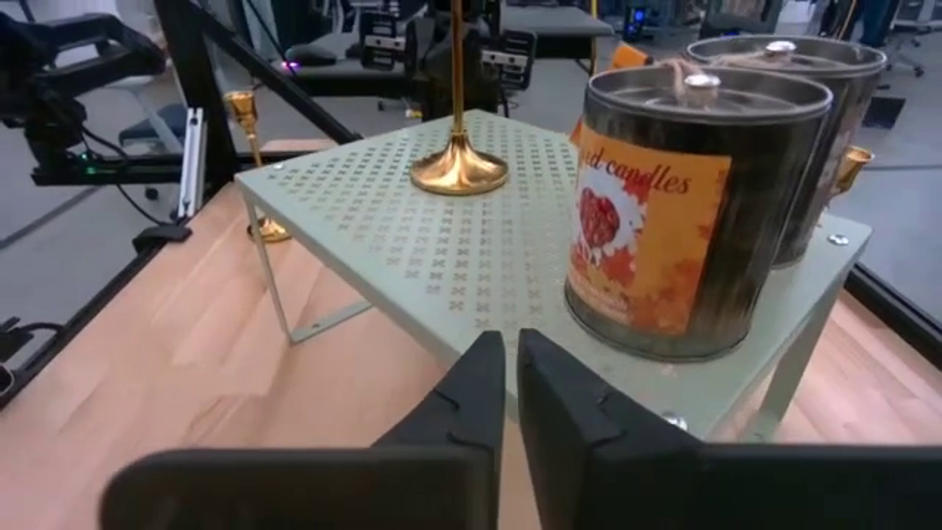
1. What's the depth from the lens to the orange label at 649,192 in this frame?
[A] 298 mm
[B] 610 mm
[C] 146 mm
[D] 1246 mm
[C] 146 mm
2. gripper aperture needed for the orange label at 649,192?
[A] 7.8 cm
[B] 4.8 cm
[B] 4.8 cm
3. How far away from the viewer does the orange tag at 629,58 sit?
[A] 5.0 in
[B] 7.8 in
[B] 7.8 in
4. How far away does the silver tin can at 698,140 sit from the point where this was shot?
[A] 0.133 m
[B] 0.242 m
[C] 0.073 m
[A] 0.133 m
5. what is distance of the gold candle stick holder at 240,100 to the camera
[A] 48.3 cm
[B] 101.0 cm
[A] 48.3 cm
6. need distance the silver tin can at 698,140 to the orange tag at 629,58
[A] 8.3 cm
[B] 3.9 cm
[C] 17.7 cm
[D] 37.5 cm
[A] 8.3 cm
